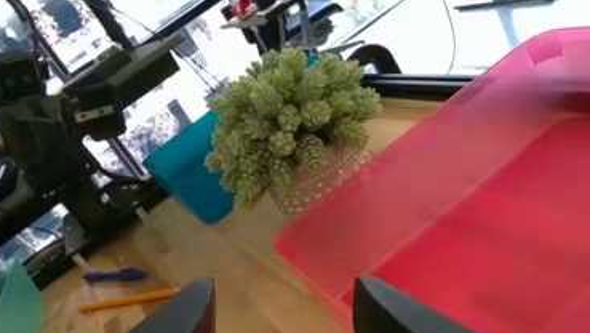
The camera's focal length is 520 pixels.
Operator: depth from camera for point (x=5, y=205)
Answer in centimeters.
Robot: 99.7 cm
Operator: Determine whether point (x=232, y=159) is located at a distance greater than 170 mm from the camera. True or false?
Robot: True
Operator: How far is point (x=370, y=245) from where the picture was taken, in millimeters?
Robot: 380 mm
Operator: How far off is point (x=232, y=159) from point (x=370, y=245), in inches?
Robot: 5.0 in
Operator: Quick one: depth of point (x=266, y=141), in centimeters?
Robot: 40.9 cm
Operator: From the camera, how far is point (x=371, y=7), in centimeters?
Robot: 328.3 cm
